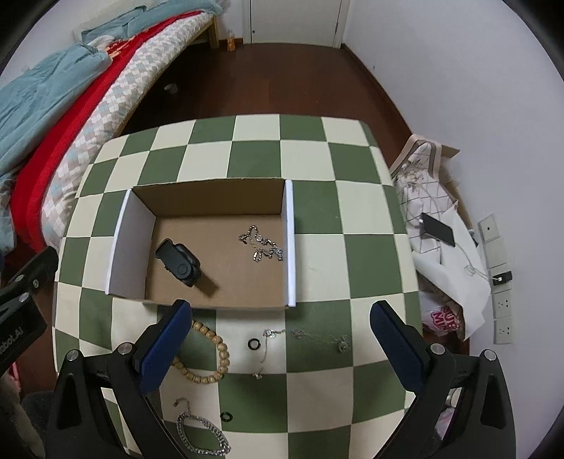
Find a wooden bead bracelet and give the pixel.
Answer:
[211,357]

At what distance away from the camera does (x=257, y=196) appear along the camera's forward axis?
224 millimetres

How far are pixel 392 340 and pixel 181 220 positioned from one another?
0.25 m

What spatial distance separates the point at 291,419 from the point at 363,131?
437 mm

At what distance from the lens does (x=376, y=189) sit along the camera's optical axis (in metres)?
0.28

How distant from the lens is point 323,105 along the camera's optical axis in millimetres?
1006

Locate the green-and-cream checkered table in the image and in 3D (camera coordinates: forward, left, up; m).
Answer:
[317,211], at (0.266, -0.045, 0.035)

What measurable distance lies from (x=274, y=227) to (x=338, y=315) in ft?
0.41

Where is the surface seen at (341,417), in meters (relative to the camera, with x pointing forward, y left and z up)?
(0.178, -0.069, -0.200)

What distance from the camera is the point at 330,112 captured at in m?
0.99

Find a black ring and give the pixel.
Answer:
(254, 343)

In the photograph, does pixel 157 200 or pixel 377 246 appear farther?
pixel 377 246

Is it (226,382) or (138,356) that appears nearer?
(138,356)

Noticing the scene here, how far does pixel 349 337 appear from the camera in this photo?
8.43 inches

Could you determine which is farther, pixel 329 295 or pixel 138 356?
pixel 329 295

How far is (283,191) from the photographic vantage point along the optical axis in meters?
0.22

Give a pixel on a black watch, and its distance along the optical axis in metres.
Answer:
(179,263), 0.183 metres

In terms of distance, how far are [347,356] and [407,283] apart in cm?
11.8

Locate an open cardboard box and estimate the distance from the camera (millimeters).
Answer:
[289,243], 176 millimeters

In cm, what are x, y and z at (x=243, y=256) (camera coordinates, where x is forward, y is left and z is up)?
(24.0, 4.2, -1.9)

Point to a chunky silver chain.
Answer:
(200,434)

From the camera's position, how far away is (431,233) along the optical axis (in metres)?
0.52

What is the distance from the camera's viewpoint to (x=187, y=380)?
187 mm
